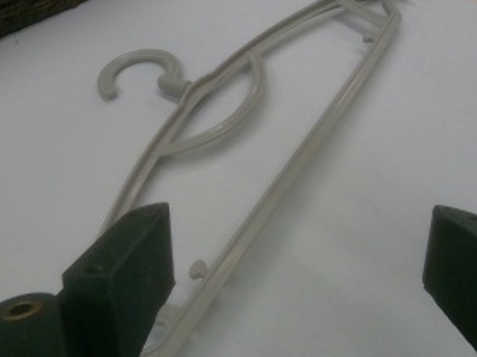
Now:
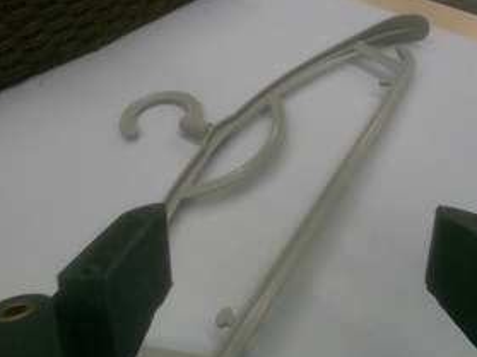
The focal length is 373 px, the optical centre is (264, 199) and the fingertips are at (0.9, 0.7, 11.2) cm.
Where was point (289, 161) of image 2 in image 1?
[268, 117]
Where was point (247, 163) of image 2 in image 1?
[225, 120]
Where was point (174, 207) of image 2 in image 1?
[151, 165]
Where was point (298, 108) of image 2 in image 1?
[279, 65]
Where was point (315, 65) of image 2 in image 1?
[299, 21]
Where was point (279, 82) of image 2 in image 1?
[260, 39]
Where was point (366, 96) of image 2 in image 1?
[349, 53]
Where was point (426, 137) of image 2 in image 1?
[408, 94]
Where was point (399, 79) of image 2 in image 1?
[383, 35]
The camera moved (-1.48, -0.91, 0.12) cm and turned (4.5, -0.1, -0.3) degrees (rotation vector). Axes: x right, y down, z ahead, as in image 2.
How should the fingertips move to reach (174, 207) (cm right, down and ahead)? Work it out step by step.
Match in image 1: (151, 165)
Lens distortion: small
Corrected for the turn = (151, 165) rotated by (-4.5, 0.1, 0.3) degrees = (152, 194)
Shift in x = 152 - 174 = -22 px
Pixels from centre = 152 - 264 = -112 px
Depth = (focal length * move right - pixels from centre * move ahead) / shift = (373 * (-1.48) - (-112) * 0.12) / (-22) = (-552.04 - (-13.44)) / (-22) = -538.6 / (-22) = 24.5 cm
Right of the camera = (x - centre x) * depth / focal length = (174 - 264) * 24.5 / 373 = -5.9 cm
Down from the camera = (y - centre y) * depth / focal length = (207 - 199) * 24.5 / 373 = 0.5 cm
Offset = (right, down, depth) - fingertips = (-5.9, 0.5, 24.5) - (0.9, 0.7, 11.2) = (-6.8, -0.2, 13.3) cm
Would closing now pinch that exact spot? no
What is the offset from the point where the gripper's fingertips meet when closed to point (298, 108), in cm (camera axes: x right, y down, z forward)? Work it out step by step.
Match in image 1: (279, 65)
Lens distortion: small
Corrected for the turn = (279, 65) rotated by (-4.5, 0.1, 0.3) degrees = (280, 97)
Shift in x = 280 - 298 = -18 px
Pixels from centre = 280 - 264 = 16 px
Depth = (focal length * move right - pixels from centre * move ahead) / shift = (373 * (-1.48) - 16 * 0.12) / (-18) = (-552.04 - 1.92) / (-18) = -553.96 / (-18) = 30.8 cm
Right of the camera = (x - centre x) * depth / focal length = (298 - 264) * 30.8 / 373 = 2.8 cm
Down from the camera = (y - centre y) * depth / focal length = (108 - 199) * 30.8 / 373 = -7.5 cm
Offset = (right, down, depth) - fingertips = (2.8, -7.5, 30.8) - (0.9, 0.7, 11.2) = (1.9, -8.2, 19.6) cm
Would closing now pinch that exact spot? no
